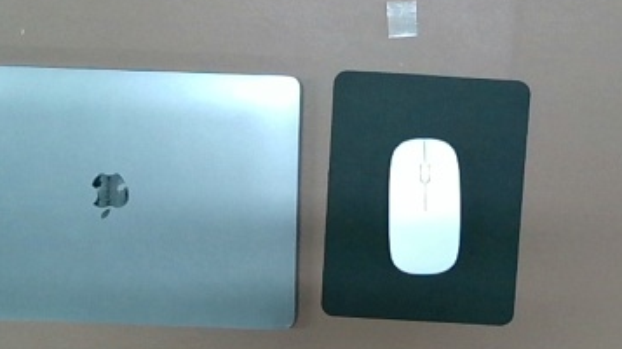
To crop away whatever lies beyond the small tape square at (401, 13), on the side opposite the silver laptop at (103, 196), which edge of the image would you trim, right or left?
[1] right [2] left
1
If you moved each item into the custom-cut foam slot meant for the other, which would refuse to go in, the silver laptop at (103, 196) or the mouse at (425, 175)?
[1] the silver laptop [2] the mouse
1
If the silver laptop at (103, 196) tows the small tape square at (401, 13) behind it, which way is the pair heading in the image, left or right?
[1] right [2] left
2
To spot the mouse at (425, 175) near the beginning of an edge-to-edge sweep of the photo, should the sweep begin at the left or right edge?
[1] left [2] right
2
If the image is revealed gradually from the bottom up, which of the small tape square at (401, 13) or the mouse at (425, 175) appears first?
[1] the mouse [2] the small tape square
1
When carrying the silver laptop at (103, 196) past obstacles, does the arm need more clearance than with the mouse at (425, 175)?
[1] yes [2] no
1
